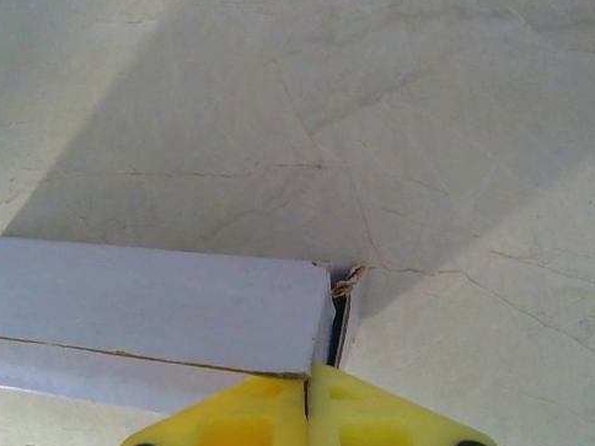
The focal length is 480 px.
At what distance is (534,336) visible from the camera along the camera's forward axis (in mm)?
221

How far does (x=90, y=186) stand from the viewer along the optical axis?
10.16 inches

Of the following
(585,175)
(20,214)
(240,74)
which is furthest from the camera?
(20,214)

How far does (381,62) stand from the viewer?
23.0cm

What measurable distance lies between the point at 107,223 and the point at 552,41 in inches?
9.29

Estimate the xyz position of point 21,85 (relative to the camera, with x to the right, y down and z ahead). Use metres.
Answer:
(-0.153, -0.077, 0.264)

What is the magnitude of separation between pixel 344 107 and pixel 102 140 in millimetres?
130

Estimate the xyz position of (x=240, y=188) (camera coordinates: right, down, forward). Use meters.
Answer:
(-0.029, -0.017, 0.243)

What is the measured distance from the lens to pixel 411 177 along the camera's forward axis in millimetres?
229

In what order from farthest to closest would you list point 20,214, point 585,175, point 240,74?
1. point 20,214
2. point 240,74
3. point 585,175

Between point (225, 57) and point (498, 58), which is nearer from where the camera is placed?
point (498, 58)

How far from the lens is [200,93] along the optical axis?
246mm

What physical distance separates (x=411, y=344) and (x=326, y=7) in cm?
16.8

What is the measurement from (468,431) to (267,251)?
180 mm

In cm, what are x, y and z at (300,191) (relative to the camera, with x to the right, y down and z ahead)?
(0.2, -1.6, 23.8)

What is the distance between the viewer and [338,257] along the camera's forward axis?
0.772ft

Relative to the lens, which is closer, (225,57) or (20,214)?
(225,57)

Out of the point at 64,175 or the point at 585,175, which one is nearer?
the point at 585,175

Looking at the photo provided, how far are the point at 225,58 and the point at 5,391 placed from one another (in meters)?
0.22

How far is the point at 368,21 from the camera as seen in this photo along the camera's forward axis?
230 mm

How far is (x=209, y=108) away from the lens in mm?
245

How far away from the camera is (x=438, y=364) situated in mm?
229

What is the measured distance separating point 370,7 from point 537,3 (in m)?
0.08
